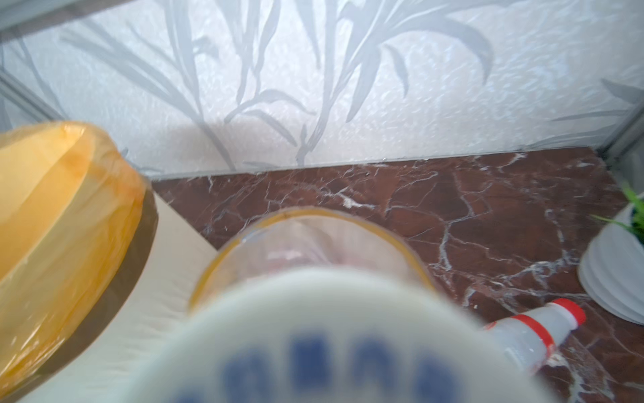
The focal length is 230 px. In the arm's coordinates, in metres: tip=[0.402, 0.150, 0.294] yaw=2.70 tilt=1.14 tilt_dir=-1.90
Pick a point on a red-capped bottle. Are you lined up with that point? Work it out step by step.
Red-capped bottle: at (533, 330)
Going straight down, the gripper lands at: (365, 374)
Gap right in the image: about 0.198 m
Gap up in the image: about 0.035 m
Image right, in the arm's axes = (cos(yaw), sin(yaw)) = (cos(2.70), sin(2.70)) = (-0.904, 0.427)
Image up, in the arm's axes = (-sin(yaw), cos(yaw)) = (-0.427, -0.904)
Move = gap right * image right + gap up * image up = 0.198 * (-0.904, 0.427) + 0.035 * (-0.427, -0.904) = (-0.194, 0.053) m
Goal = tip + move = (0.402, 0.150) + (-0.194, 0.053) = (0.208, 0.203) m
Distance to move = sqrt((-0.194)^2 + 0.053^2) = 0.201 m
Lined up (within 0.02 m)? 0.201 >= 0.02, so no
